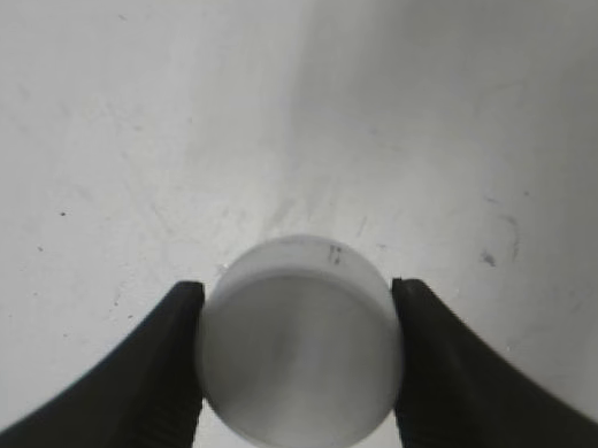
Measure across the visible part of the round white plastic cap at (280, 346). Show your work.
Actual size ≈ 3.8 cm
Opposite edges: (195, 351), (401, 341)
Apparent size = sqrt((401 - 195)^2 + (351 - 341)^2) = 206 px
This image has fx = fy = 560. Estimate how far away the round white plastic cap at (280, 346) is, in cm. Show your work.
Depth = focal length * actual size / apparent size = 560 * 3.8 / 206 = 10.3 cm
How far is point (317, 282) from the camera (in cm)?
9.9
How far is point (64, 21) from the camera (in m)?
0.185
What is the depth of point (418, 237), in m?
0.187
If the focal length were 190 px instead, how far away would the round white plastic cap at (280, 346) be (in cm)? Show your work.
Depth = focal length * actual size / apparent size = 190 * 3.8 / 206 = 3.5 cm
